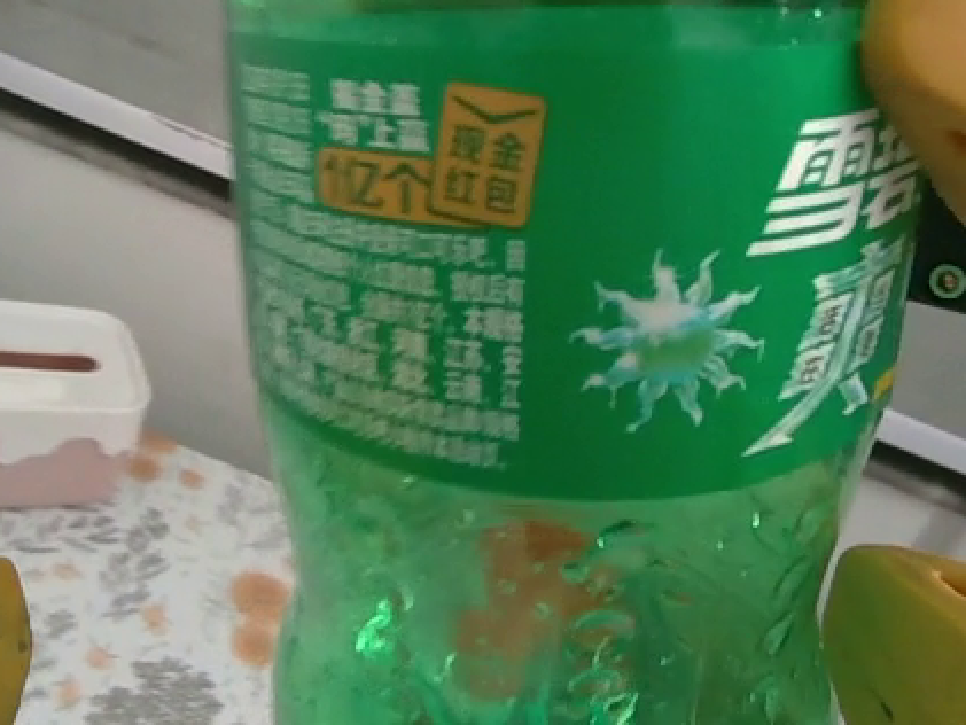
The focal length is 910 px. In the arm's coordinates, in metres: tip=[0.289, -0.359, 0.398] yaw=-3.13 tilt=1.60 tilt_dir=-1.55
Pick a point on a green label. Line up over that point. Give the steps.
Green label: pixel (574, 239)
Going straight down, the gripper lands at: (423, 598)
Offset right in the image: about -0.007 m (measured in the arm's xy plane; from this camera angle, the point appears right of the landing spot)
Offset up in the image: about -0.017 m (measured in the arm's xy plane; from this camera angle, the point appears above the landing spot)
Image right, in the arm's axes = (cos(yaw), sin(yaw)) = (cos(-3.13), sin(-3.13)) = (-1.000, -0.012)
Image up, in the arm's axes = (-sin(yaw), cos(yaw)) = (0.012, -1.000)
Move = offset right * image right + offset up * image up = -0.007 * (-1.000, -0.012) + (-0.017) * (0.012, -1.000) = (0.007, 0.017) m
Target = tip + move = (0.289, -0.359) + (0.007, 0.017) = (0.296, -0.342) m
Length of the move = sqrt(0.007^2 + 0.017^2) = 0.018 m
Lined up before the move (within 0.02 m)? 0.018 < 0.02, so yes
